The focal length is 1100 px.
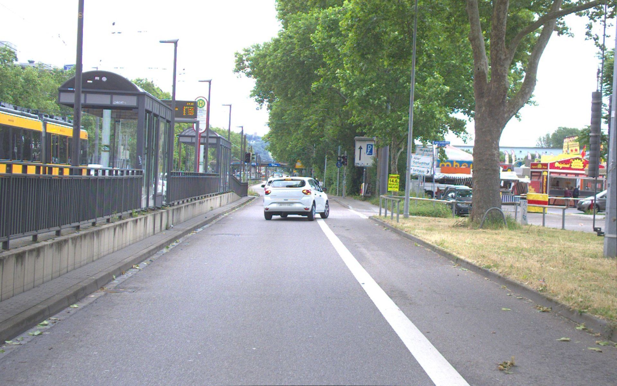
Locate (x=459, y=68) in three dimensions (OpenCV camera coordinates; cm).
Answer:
(835, -654, 6018)

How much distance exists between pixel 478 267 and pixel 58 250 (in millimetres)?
7627

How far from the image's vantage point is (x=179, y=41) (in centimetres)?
3090

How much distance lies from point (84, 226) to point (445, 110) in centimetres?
4061

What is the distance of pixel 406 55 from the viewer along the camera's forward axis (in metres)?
40.5

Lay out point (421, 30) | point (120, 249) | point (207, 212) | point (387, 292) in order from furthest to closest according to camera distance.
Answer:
point (421, 30)
point (207, 212)
point (120, 249)
point (387, 292)

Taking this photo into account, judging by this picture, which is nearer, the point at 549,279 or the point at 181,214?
the point at 549,279

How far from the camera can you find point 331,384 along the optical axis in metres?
8.04

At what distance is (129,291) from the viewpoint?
1444cm

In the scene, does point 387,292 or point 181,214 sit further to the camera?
point 181,214

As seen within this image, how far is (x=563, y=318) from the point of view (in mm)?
12124

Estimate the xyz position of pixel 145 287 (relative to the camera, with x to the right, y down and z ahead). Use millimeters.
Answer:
(-2172, 1308, 14810)

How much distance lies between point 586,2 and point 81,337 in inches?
1324

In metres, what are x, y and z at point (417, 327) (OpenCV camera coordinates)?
(1.13, 1.40, 11.23)

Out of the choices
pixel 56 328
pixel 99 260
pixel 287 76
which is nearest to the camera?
pixel 56 328

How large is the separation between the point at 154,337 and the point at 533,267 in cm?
842

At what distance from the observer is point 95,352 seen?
931 cm

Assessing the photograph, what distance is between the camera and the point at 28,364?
8.61 m

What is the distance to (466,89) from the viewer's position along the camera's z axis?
192 ft

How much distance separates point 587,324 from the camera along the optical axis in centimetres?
1154

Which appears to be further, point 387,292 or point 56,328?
point 387,292

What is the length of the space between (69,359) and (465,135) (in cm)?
5538

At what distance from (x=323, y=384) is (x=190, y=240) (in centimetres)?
1725
